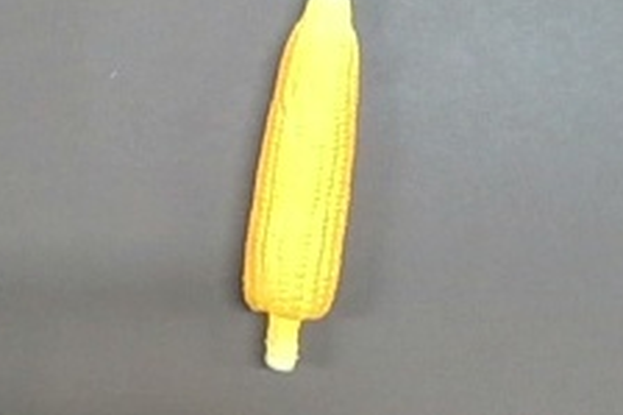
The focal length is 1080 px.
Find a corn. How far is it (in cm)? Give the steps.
Position in the image: (310, 165)
Endpoints: (257, 163), (354, 176)
Apparent size = √((354 − 257)² + (176 − 163)²) = 98 px
True size ≈ 5.0 cm
Depth = focal length × true size ÷ apparent size = 1080 × 5.0 ÷ 98 = 55.1 cm
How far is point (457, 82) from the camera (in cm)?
57.7
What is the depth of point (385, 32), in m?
0.575
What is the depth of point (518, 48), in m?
0.574
